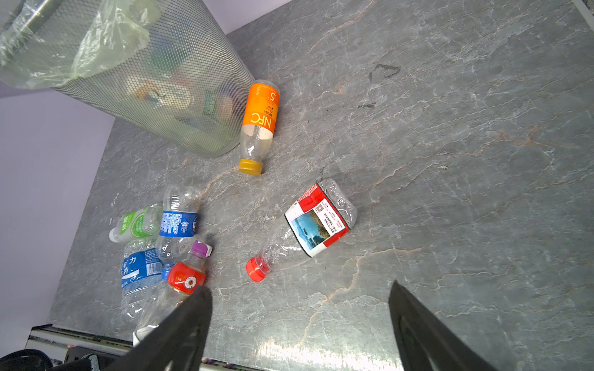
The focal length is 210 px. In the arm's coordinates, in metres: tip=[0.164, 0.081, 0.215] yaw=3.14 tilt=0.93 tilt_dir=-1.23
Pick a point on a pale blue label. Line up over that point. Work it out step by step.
Pale blue label: pixel (178, 223)
Where the gripper would land: (364, 278)
Offset right in the picture ≈ -0.303 m
Offset up in the picture ≈ 0.083 m
Picture right, in the arm's axes = (cos(yaw), sin(yaw)) = (cos(3.14), sin(3.14)) = (-1.000, 0.002)
Picture up, in the arm's axes = (-sin(yaw), cos(yaw)) = (-0.002, -1.000)
Move = offset right * picture right + offset up * picture up = -0.303 * (-1.000, 0.002) + 0.083 * (-0.002, -1.000) = (0.303, -0.084) m
New position = tip + move = (0.164, 0.081) + (0.303, -0.084) = (0.467, -0.003) m
Length of the move = sqrt(0.303^2 + (-0.084)^2) = 0.314 m
Lined up already (within 0.02 m)? 0.314 >= 0.02, so no
